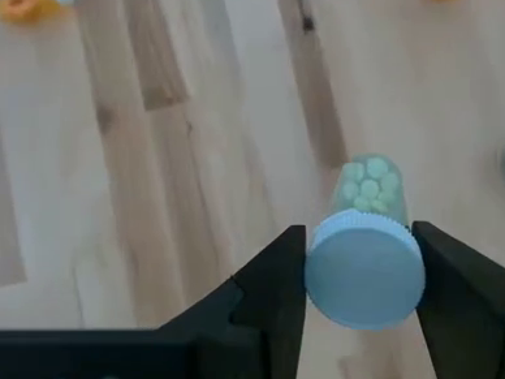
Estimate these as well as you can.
how far do my fingers have to go to hit the orange bottle seen at <30, 4>, each way
[millimetres] -> left by 255 millimetres / up by 63 millimetres / forward by 288 millimetres
How far does the white cap seen at <363, 270> lie from the point of view of this shot? [millimetres] -> 88 millimetres
